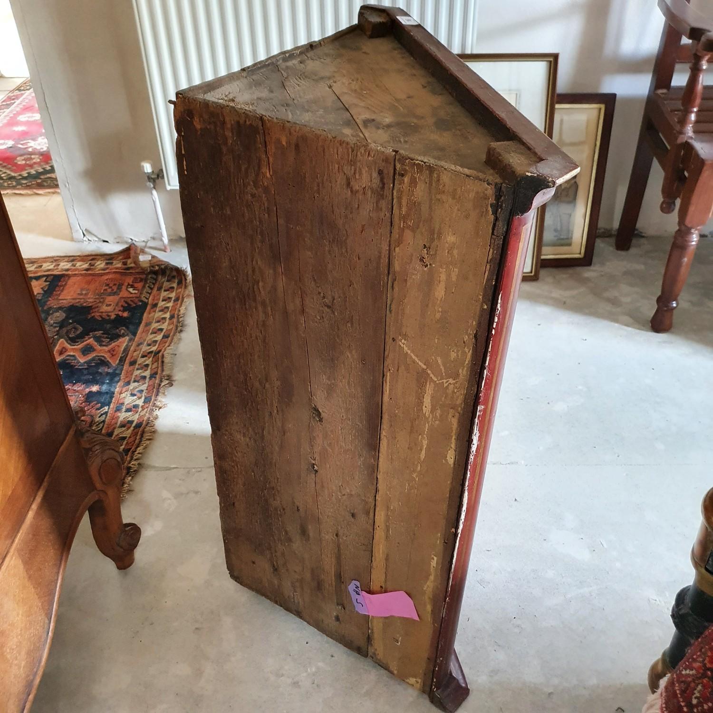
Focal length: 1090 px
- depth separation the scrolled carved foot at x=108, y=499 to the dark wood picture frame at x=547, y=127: 65 cm
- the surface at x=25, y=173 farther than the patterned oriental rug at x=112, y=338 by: 72 cm
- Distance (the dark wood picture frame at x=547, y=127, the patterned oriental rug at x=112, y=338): 110 cm
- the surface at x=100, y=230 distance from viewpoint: 279 cm
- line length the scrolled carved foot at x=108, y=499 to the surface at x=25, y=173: 160 cm
